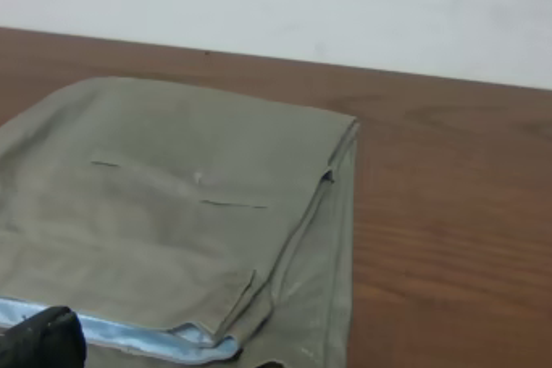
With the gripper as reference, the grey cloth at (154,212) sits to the left.
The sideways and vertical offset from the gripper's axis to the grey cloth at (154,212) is 109 mm to the left and 106 mm down.
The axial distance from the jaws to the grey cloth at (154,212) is 202 mm.
